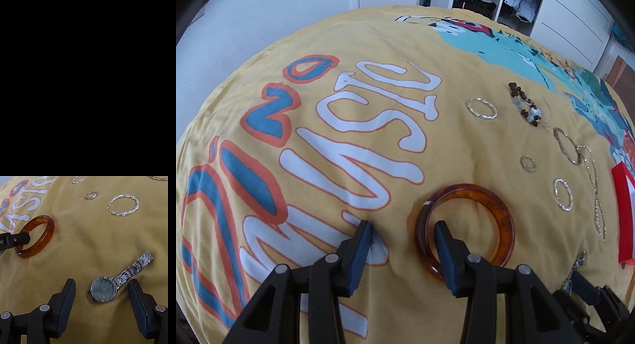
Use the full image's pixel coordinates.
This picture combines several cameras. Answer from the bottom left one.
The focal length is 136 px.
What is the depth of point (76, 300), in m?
0.118
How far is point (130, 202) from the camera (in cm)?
16.5
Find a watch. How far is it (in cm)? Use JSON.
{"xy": [116, 280], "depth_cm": 11.7}
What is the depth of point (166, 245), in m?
0.120
